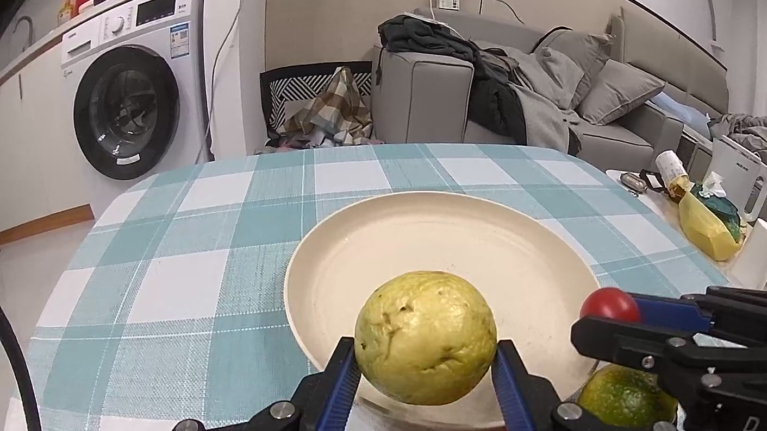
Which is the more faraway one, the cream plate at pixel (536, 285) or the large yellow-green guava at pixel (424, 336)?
the cream plate
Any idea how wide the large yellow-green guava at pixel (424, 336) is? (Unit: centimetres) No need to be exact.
5 cm
